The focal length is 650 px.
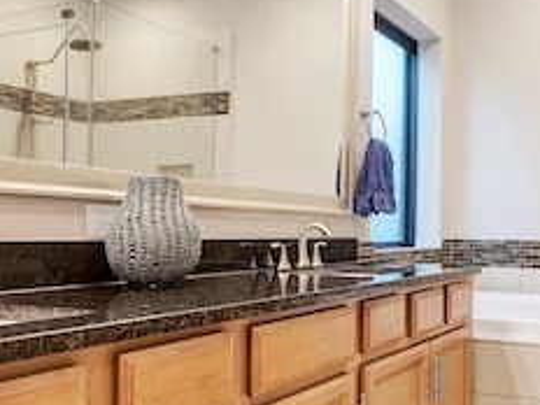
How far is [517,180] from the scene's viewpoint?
3.31 metres

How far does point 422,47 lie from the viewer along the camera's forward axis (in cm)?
348

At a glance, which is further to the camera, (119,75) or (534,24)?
(534,24)

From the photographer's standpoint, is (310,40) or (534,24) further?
(534,24)

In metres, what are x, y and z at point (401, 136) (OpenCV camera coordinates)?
(0.73, -0.36, 3.48)

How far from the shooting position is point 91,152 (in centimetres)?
163

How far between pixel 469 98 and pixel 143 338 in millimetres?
2890

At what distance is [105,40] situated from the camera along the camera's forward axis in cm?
166

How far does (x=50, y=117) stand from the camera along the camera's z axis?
1.54 metres

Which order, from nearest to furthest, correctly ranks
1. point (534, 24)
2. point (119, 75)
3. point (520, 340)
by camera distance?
point (119, 75)
point (520, 340)
point (534, 24)

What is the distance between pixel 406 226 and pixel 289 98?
4.81 feet

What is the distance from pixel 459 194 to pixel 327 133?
54.4 inches

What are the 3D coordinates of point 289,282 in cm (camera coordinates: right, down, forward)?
(6, 20, 161)

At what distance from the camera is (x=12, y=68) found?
58.1 inches

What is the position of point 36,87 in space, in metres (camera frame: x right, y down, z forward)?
(-0.47, -0.24, 1.51)

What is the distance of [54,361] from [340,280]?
3.06 ft

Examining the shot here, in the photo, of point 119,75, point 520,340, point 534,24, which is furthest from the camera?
point 534,24

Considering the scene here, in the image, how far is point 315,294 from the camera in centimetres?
136

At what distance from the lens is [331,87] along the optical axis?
2.42m

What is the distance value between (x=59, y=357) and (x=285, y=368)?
0.50m

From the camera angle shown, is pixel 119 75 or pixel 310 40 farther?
pixel 310 40

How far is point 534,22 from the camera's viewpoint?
3.29 meters

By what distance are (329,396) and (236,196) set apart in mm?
768
